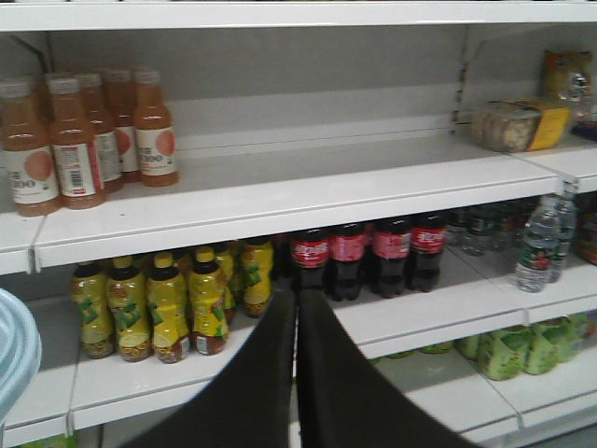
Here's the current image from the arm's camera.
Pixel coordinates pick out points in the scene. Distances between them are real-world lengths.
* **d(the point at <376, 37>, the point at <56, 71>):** 642 mm
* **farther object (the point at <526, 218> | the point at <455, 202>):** the point at <526, 218>
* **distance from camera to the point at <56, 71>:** 859 mm
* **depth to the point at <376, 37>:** 1002 mm
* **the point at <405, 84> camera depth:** 1065 mm
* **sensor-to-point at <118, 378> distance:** 798 mm
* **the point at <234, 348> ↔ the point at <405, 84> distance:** 689 mm
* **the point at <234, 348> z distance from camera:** 862 mm
